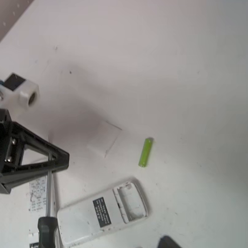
Input: Estimate the distance between the camera and the spot at pixel (62, 75). Use a full sentence.
Output: The range from the camera to the spot at pixel (62, 75) is 0.464m.
Input: What is the distance between the camera and the spot at pixel (44, 77)? Tell me briefly.
Output: The spot at pixel (44, 77) is at a depth of 0.475m.
Input: Need depth of the spot at pixel (74, 44) from the camera. Use a full sentence.
Output: The photo places the spot at pixel (74, 44) at a depth of 0.502m.
Input: What is the depth value of the spot at pixel (37, 145)? Use a full sentence.
Output: The spot at pixel (37, 145) lies at roughly 0.230m from the camera.
Input: Along the camera's viewing axis, how much farther is the spot at pixel (27, 31) than the spot at pixel (231, 184)? Use a full sentence.
Output: The spot at pixel (27, 31) sits deeper in the scene than the spot at pixel (231, 184), by 0.260m.
